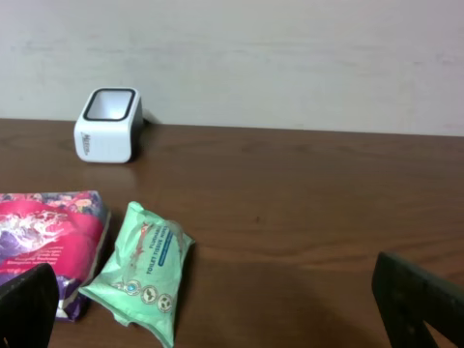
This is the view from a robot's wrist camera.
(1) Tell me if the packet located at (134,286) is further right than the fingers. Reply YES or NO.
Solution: NO
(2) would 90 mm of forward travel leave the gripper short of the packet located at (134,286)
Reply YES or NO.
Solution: YES
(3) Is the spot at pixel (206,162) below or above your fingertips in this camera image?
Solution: Above
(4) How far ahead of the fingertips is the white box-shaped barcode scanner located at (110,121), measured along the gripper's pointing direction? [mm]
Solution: 381 mm
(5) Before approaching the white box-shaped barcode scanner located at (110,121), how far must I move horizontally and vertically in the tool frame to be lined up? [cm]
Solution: Left by 14.7 cm, then down by 5.2 cm
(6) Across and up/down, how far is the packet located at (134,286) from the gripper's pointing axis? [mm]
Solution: Left by 57 mm, then down by 110 mm
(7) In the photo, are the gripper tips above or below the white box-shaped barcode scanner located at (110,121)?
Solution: Below
